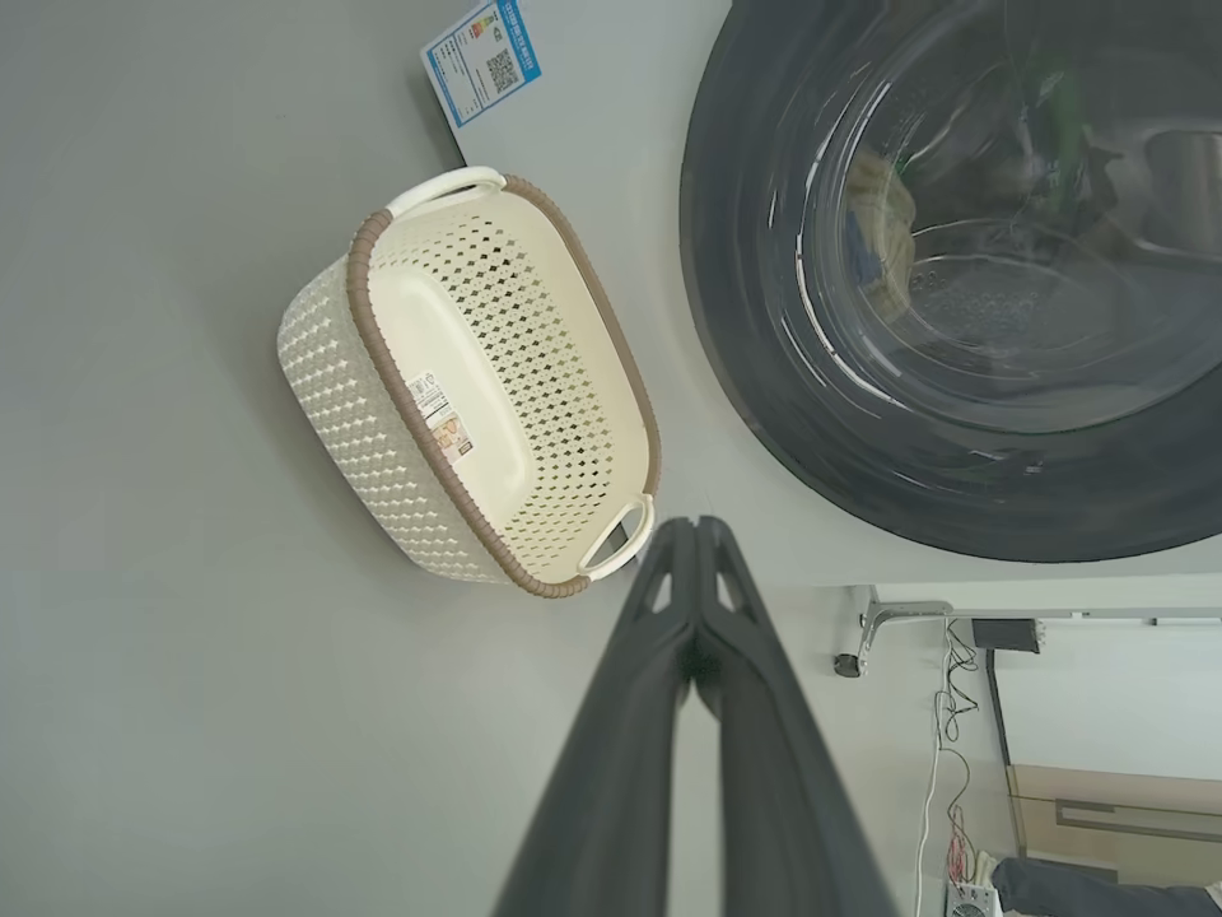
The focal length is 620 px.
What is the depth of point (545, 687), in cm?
58.6
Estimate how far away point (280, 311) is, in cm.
42.9
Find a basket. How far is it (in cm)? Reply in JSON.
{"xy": [457, 364], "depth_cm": 54.4}
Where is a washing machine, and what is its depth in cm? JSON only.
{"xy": [1052, 265], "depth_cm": 43.6}
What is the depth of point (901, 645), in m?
1.783
